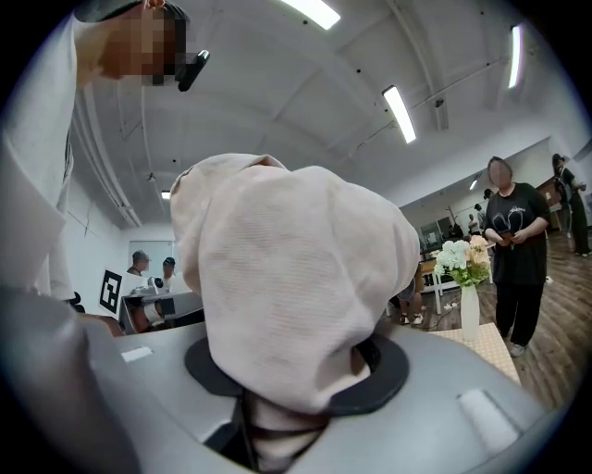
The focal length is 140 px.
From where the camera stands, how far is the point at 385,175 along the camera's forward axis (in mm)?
3034

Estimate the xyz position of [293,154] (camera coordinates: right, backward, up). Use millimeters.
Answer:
(-61, -2832, 1872)

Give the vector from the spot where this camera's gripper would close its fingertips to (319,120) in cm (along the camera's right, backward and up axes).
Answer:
(43.6, -201.8, 223.3)

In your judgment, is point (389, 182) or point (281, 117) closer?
point (281, 117)

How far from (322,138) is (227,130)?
6.129 feet

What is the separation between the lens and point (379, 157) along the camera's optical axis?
307.3 centimetres

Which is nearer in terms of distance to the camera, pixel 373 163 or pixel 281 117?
pixel 281 117

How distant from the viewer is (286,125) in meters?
2.137

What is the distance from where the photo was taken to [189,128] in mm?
1624

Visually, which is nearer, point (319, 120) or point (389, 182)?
point (319, 120)

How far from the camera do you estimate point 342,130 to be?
237.9 centimetres

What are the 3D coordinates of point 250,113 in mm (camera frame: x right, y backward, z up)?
(-753, -1764, 2035)

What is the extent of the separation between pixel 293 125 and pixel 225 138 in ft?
4.197

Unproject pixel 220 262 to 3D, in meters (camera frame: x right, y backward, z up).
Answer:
(-0.036, -0.062, -0.012)

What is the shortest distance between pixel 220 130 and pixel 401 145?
4007 mm

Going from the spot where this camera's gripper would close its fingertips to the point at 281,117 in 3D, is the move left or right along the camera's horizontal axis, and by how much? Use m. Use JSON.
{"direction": "left", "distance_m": 0.249}

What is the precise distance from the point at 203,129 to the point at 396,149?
4.212 m

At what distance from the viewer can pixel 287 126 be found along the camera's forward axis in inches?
85.13

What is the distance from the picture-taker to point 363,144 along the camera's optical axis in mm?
1943

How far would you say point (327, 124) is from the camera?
2221 mm

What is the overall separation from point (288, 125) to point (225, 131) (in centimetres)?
113.4

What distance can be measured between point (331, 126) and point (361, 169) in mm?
1739

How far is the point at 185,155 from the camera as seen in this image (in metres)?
2.061

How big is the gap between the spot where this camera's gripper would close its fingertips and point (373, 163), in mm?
4304
